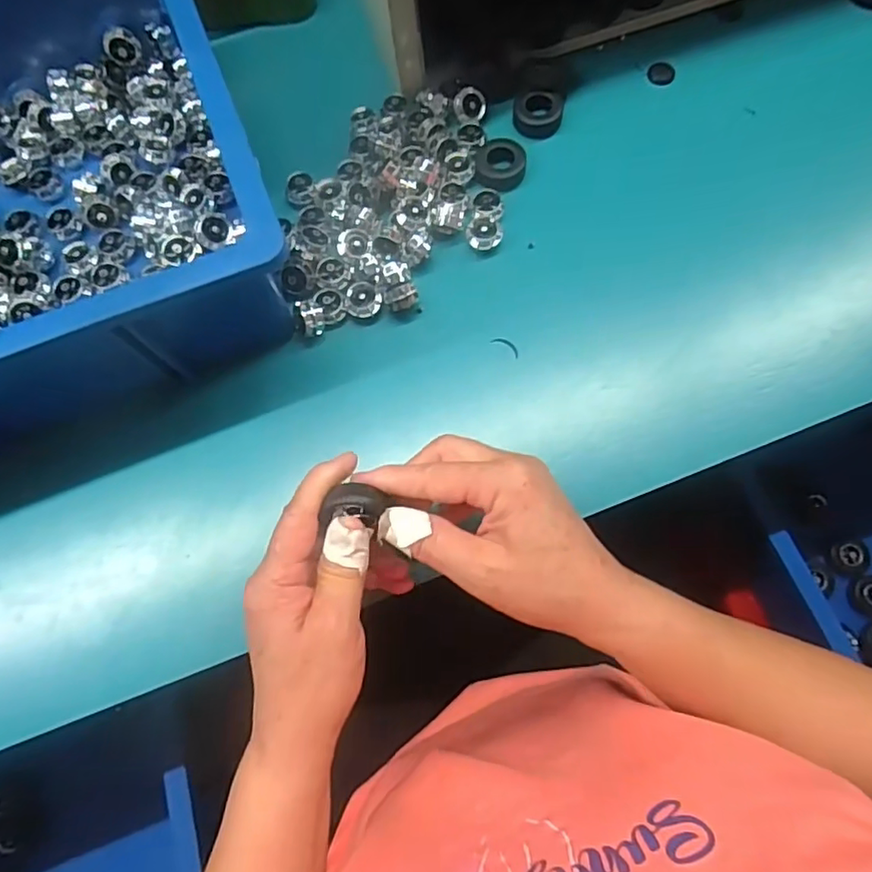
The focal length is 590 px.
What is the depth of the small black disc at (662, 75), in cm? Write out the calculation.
Opposite edges: (646, 73), (675, 73)
Real size ≈ 2.4 cm
Size in the image = 675 − 646 = 29 px
Depth = focal length × real size / size in the image = 590 × 2.4 / 29 = 48.8 cm
